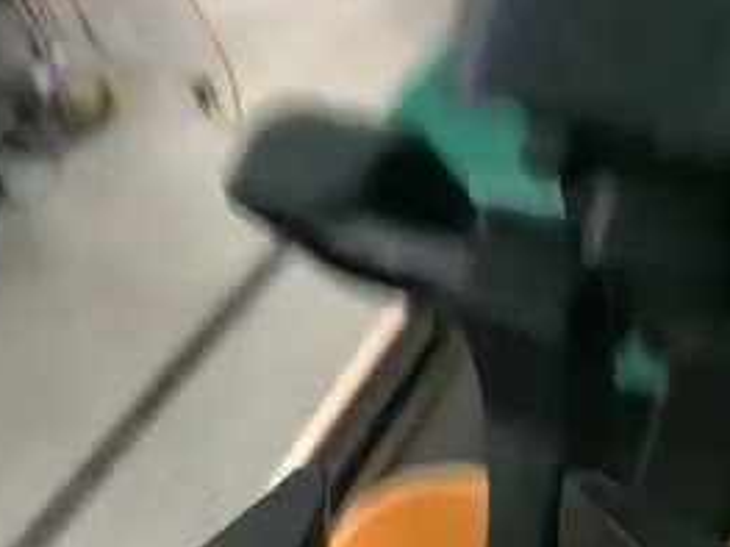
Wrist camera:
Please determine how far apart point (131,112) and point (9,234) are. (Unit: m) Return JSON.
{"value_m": 0.54}
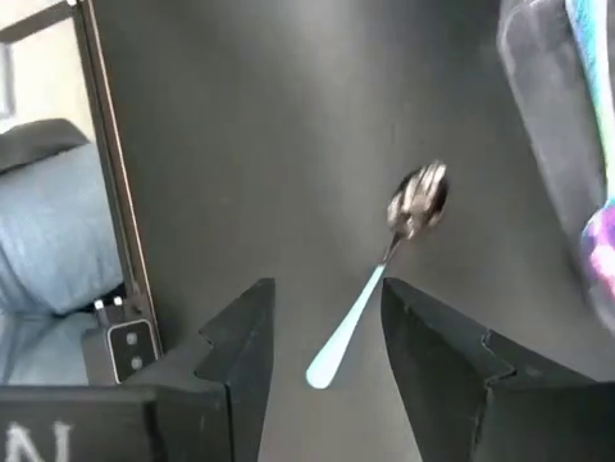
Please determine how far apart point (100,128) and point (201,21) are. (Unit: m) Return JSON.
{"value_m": 0.13}
